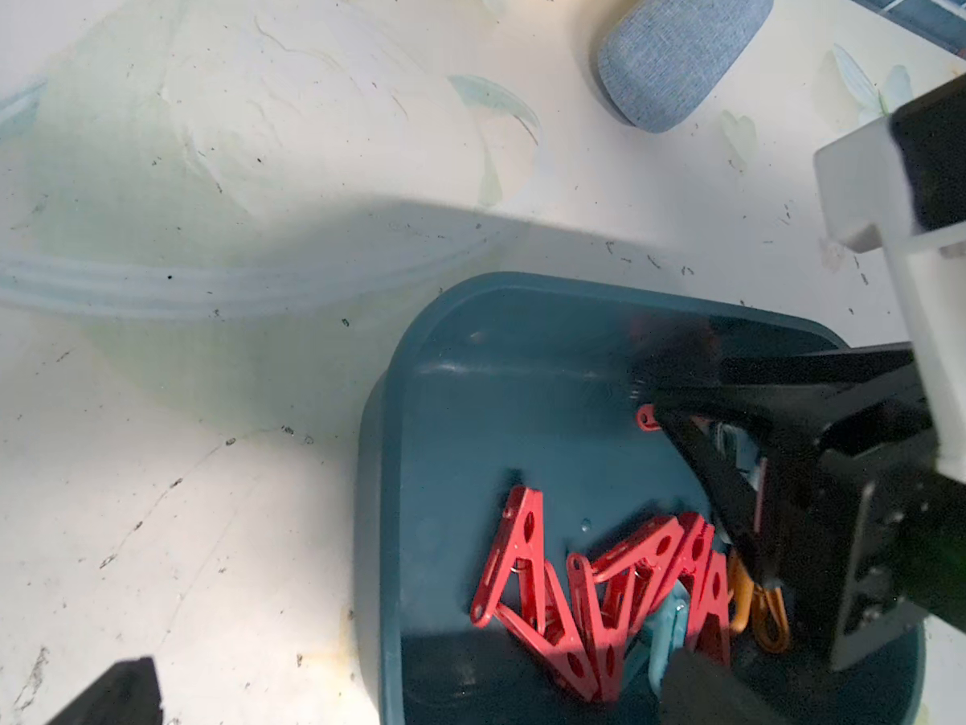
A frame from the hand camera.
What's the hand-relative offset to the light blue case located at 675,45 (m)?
Right: 0.141 meters; up: 0.096 meters; forward: 0.262 meters
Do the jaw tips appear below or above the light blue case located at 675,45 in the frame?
Below
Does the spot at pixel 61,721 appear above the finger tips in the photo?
No
